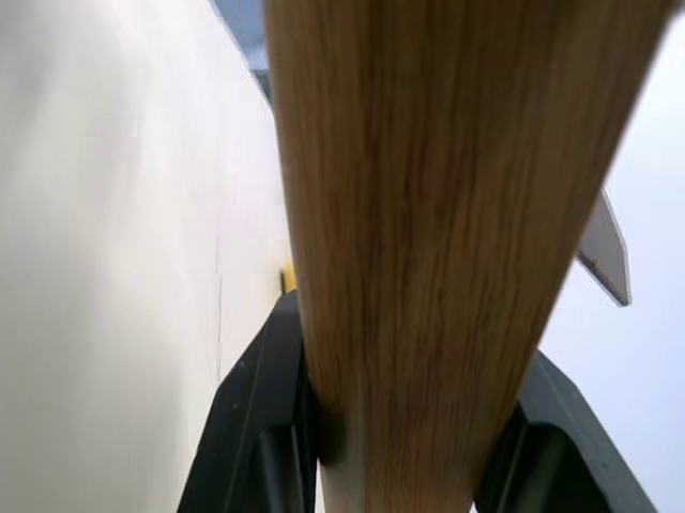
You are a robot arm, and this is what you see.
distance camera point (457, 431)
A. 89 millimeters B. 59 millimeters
B. 59 millimeters
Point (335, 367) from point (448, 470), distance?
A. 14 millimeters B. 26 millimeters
B. 26 millimeters
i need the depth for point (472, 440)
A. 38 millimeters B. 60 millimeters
B. 60 millimeters
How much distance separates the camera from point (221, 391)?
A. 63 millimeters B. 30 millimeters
A. 63 millimeters
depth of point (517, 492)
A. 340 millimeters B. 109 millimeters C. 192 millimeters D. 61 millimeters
D. 61 millimeters
